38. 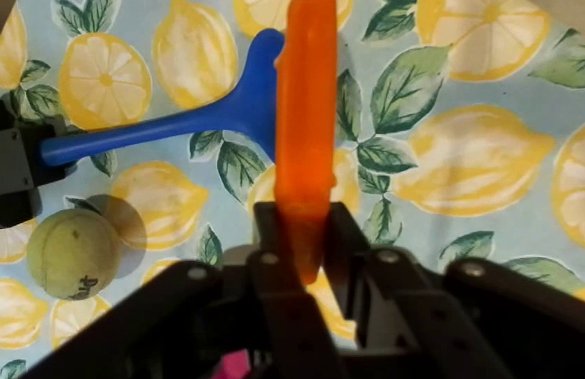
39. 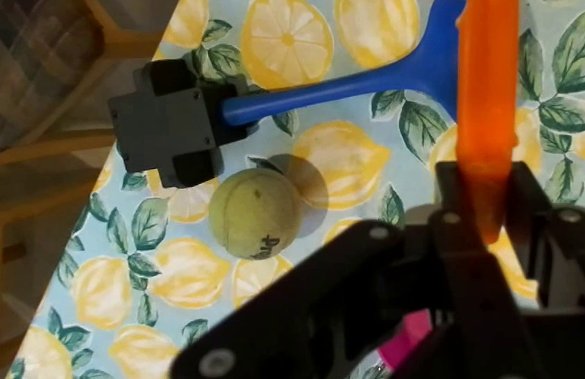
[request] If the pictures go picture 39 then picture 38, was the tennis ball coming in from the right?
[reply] Yes
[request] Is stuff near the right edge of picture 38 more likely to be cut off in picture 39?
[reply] Yes
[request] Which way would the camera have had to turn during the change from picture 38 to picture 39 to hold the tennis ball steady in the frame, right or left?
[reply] Right
